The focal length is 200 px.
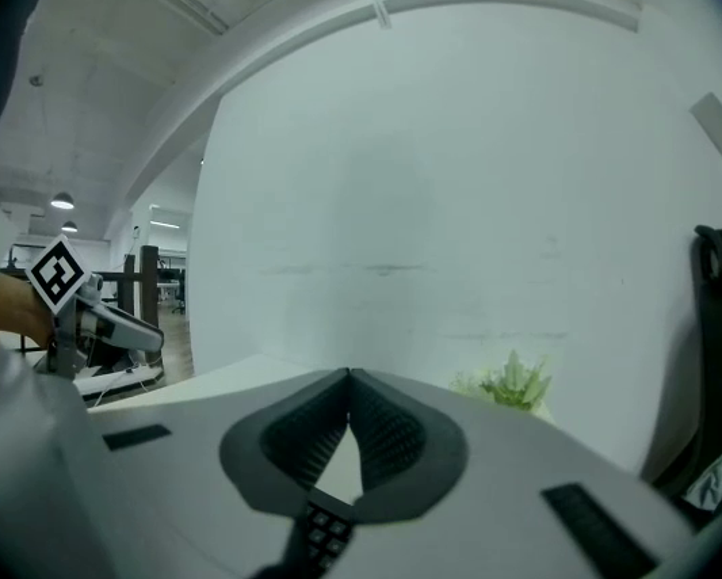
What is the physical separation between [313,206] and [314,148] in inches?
7.95

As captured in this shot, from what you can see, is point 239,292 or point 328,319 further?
point 239,292

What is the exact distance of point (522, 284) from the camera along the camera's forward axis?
37.3cm

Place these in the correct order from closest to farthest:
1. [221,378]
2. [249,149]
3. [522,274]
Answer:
1. [522,274]
2. [221,378]
3. [249,149]

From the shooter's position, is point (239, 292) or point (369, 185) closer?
point (369, 185)

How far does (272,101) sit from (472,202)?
896 millimetres

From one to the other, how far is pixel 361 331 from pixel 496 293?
324 mm

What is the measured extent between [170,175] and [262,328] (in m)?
4.658

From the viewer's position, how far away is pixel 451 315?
431 mm

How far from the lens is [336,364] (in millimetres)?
539

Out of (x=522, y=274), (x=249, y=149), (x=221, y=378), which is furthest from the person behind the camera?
(x=249, y=149)

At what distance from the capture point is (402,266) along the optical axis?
465 millimetres

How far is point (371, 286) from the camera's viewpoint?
1.627ft

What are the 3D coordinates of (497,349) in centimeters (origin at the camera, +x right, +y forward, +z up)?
(29.5, 39.6, -13.4)

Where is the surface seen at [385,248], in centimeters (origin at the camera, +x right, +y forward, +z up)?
(5.9, 47.9, 9.6)

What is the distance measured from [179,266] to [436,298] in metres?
5.840

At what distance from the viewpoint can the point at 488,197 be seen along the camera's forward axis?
386 mm

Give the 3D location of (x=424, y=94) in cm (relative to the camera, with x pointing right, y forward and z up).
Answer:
(18.5, 41.0, 53.6)

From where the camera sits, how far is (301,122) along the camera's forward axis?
22.04 inches

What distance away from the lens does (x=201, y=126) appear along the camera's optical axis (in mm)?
1007

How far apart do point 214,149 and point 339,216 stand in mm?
903

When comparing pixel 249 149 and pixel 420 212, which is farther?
pixel 249 149

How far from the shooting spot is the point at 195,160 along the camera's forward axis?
290.3 centimetres
